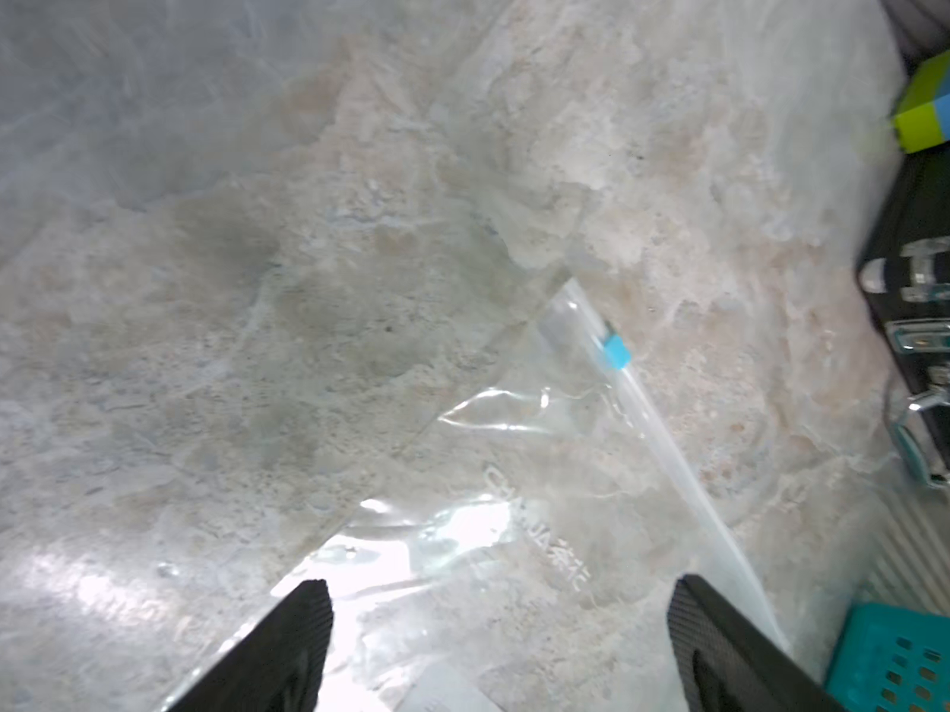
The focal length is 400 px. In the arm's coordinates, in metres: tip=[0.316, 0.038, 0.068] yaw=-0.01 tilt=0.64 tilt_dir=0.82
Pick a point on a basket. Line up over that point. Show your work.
Basket: at (913, 661)
Where the gripper would land: (428, 506)
Error right in the picture ~ 0.290 m
Error up in the picture ~ -0.123 m
Picture right, in the arm's axes = (cos(yaw), sin(yaw)) = (cos(-0.01), sin(-0.01)) = (1.000, -0.010)
Picture up, in the arm's axes = (-sin(yaw), cos(yaw)) = (0.010, 1.000)
Move = error right * picture right + error up * picture up = 0.290 * (1.000, -0.010) + (-0.123) * (0.010, 1.000) = (0.289, -0.126) m
Goal = tip + move = (0.316, 0.038) + (0.289, -0.126) = (0.605, -0.088) m
Distance to move = sqrt(0.289**2 + (-0.126)**2) = 0.315 m
Lined up already (within 0.02 m)? 0.315 >= 0.02, so no
